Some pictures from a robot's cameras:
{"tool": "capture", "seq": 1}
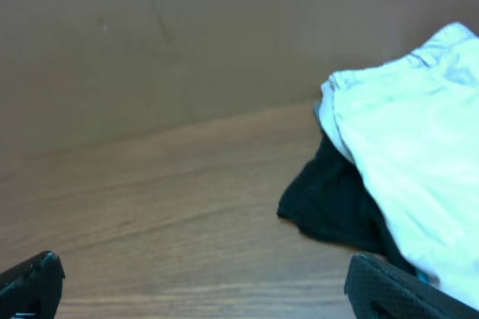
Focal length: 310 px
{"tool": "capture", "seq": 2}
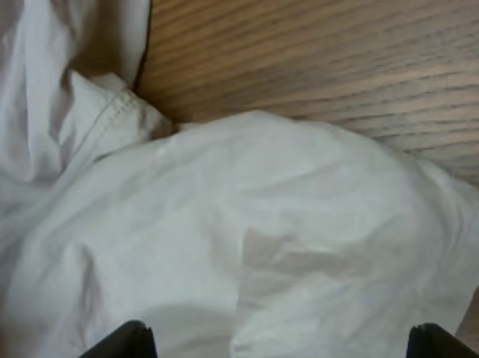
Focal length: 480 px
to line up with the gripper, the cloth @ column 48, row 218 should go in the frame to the right.
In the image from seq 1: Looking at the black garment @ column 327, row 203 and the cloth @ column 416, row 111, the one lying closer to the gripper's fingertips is the black garment.
